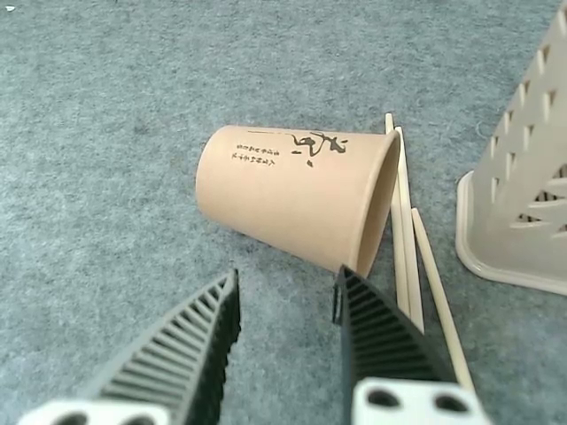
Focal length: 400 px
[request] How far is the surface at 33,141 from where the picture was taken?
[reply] About 11 in
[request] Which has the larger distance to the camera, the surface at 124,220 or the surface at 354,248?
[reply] The surface at 124,220
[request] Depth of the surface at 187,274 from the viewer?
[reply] About 9 in
